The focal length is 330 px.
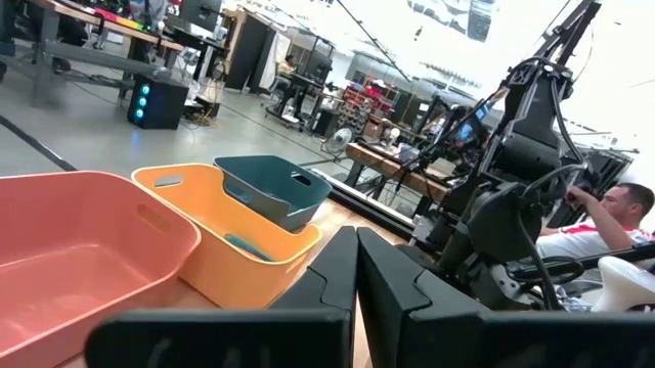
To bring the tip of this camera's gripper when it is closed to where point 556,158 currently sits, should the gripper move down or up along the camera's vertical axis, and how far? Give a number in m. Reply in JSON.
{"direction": "up", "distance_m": 0.051}

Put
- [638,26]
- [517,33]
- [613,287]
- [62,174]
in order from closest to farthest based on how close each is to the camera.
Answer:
[62,174] → [613,287] → [638,26] → [517,33]

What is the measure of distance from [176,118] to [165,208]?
3.544m

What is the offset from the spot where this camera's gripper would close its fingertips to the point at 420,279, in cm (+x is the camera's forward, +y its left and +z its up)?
(-3.9, -0.9, -0.1)

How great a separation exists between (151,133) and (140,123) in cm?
15.4

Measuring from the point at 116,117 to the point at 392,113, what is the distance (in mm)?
3330

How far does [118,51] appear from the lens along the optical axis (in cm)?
328.5

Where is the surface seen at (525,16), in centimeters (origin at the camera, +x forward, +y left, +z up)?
(421.1, -251.1, 219.0)

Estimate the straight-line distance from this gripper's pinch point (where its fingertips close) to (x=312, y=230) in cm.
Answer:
31.3

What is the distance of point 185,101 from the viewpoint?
12.338 feet

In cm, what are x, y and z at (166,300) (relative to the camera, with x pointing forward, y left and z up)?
(30.0, 14.9, -10.3)

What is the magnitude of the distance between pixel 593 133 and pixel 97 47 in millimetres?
5566

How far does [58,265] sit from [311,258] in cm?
30.0

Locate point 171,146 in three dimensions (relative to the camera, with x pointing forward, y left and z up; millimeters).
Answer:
(3081, 1476, 379)

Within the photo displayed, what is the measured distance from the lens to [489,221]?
31.8 centimetres

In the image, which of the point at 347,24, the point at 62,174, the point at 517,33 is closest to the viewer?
the point at 62,174

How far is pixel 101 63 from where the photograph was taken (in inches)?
114.22

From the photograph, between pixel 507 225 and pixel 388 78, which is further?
pixel 388 78

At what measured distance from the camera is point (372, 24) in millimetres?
4767

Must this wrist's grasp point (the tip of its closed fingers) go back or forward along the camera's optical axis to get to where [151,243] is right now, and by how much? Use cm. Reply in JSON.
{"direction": "forward", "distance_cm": 21.5}

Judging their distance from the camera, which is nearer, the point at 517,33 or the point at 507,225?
the point at 507,225

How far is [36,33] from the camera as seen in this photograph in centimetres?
252.4

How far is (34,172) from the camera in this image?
1.892m

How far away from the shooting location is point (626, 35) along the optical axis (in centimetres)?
368.0

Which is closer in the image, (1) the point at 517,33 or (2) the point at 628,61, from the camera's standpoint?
(2) the point at 628,61

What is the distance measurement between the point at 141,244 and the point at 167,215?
46 millimetres

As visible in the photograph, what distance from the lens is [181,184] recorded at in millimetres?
434
